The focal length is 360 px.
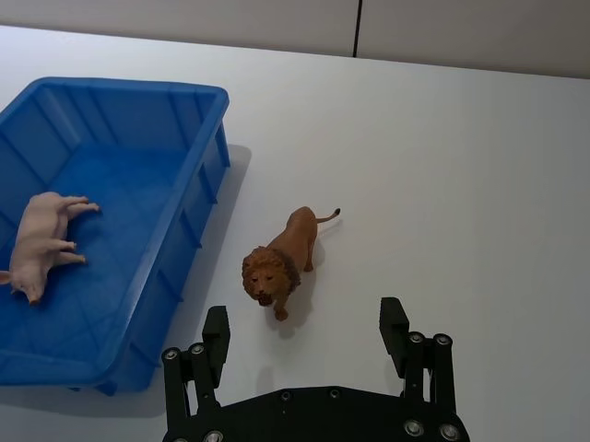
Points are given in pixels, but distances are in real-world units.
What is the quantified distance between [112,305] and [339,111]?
293 millimetres

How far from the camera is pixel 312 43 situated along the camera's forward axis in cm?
47.9

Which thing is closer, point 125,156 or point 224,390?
point 224,390

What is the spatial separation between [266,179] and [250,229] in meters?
0.060

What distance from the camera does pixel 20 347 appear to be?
0.803 ft

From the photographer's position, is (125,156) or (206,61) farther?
(206,61)

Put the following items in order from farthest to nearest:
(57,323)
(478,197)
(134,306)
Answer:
(478,197) > (57,323) > (134,306)

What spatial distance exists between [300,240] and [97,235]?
0.181 m

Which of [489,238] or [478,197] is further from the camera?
[478,197]

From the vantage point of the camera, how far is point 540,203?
31.4 cm

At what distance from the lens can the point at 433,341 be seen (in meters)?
0.147

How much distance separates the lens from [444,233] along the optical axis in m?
0.298

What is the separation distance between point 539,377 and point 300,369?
15.2 cm

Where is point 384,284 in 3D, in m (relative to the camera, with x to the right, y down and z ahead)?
(0.069, 0.047, 0.272)

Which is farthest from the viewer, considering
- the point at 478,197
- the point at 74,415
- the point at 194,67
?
the point at 194,67

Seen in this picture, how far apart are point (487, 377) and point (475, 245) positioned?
0.103 metres

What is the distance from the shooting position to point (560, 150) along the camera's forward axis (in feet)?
1.163

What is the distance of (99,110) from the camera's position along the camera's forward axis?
13.22 inches

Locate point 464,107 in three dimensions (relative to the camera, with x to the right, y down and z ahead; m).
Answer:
(0.190, -0.127, 0.400)

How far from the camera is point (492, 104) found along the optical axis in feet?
1.320

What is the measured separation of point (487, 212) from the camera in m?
0.310

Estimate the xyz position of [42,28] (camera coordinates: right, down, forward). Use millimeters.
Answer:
(-376, -292, 542)

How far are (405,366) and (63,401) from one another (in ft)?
0.711
